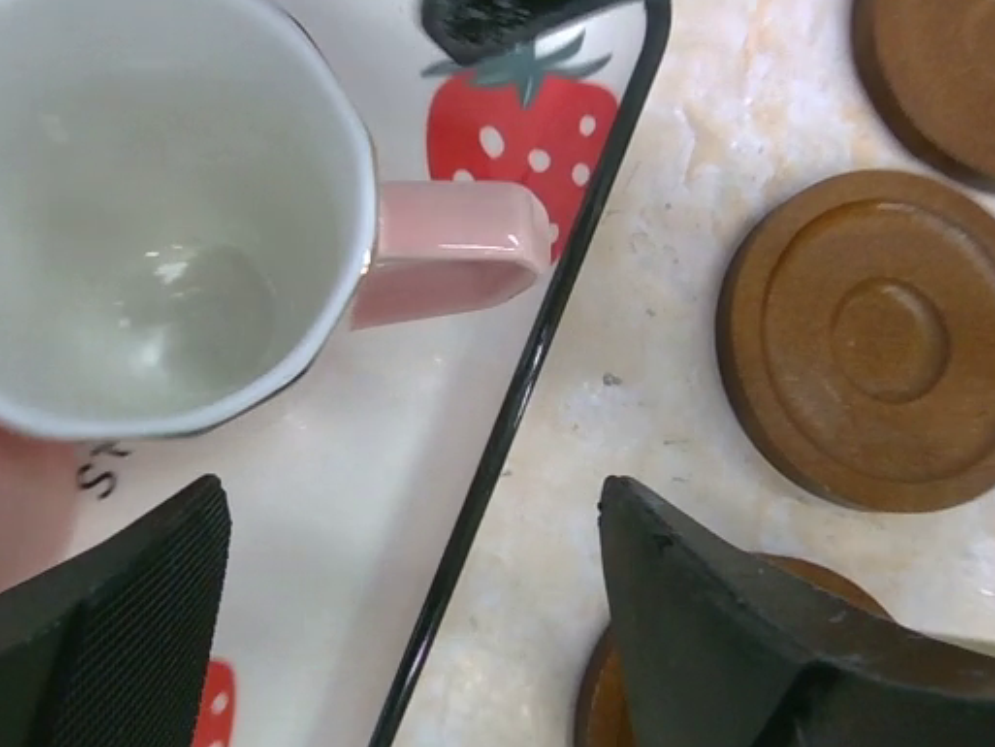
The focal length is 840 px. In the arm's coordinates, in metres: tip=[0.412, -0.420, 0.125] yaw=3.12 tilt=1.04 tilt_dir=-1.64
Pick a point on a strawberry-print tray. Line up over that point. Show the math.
Strawberry-print tray: pixel (355, 466)
Spot straight below the gripper: (388, 513)
Error right in the picture ≈ -0.009 m
Error up in the picture ≈ 0.014 m
Picture right, in the arm's axes = (cos(yaw), sin(yaw)) = (cos(3.12), sin(3.12)) = (-1.000, 0.022)
Picture up, in the arm's axes = (-sin(yaw), cos(yaw)) = (-0.022, -1.000)
Move = error right × picture right + error up × picture up = -0.009 × (-1.000, 0.022) + 0.014 × (-0.022, -1.000) = (0.009, -0.014) m
Target = tip + move = (0.412, -0.420) + (0.009, -0.014) = (0.421, -0.434) m
Length of the move = √(0.009² + (-0.014)²) = 0.017 m
Lined up before moving (within 0.02 m)? 0.017 < 0.02, so yes
